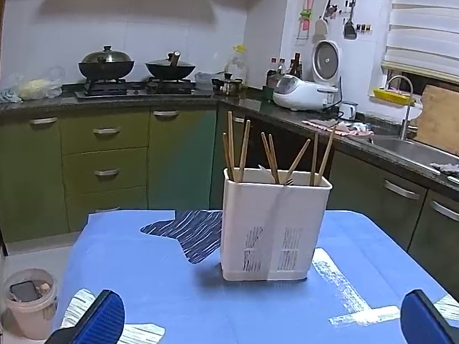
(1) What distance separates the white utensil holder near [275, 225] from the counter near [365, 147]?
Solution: Just about 0.771 m.
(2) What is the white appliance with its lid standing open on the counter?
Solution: A rice cooker
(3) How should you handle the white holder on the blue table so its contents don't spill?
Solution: Keep it upright and move slowly
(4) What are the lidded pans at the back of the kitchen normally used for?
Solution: Cooking food
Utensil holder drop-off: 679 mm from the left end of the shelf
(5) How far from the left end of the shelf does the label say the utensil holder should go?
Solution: 679 mm
